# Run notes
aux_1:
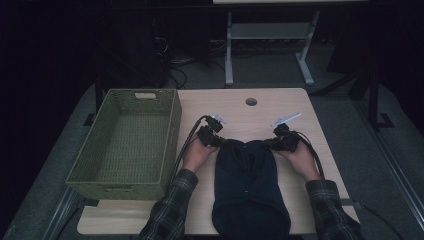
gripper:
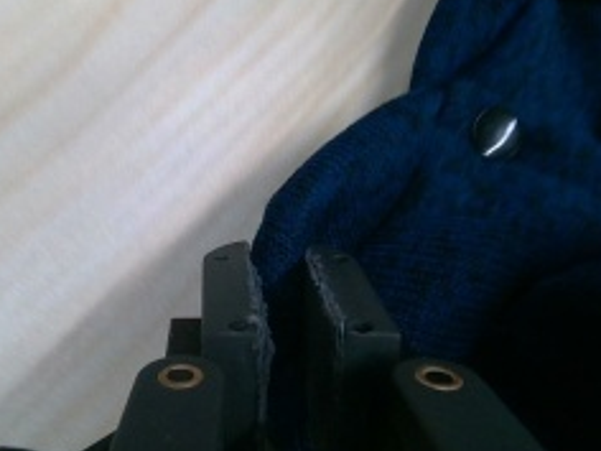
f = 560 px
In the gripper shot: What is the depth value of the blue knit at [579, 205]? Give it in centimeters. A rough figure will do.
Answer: Seen from the camera, the blue knit at [579, 205] lies at a depth of 12 cm.
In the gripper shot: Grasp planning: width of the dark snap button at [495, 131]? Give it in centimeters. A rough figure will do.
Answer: The dark snap button at [495, 131] has a width of 1 cm.
